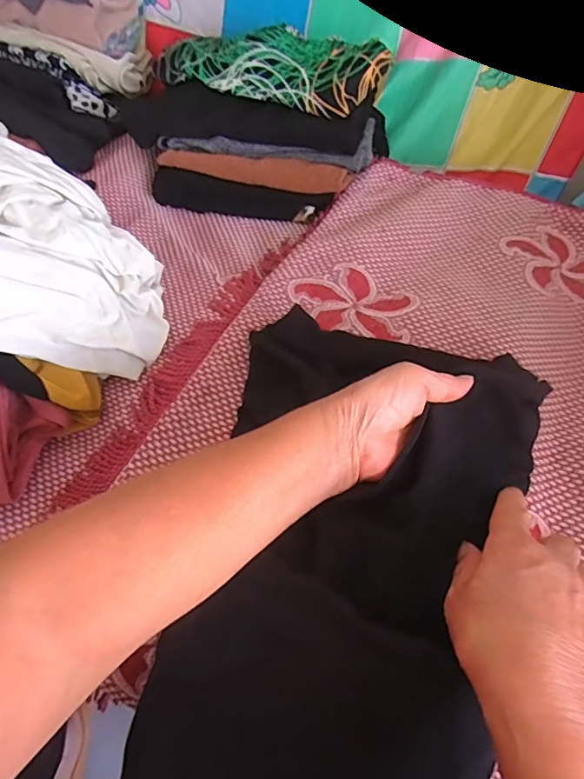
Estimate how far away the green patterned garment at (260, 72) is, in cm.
57.3
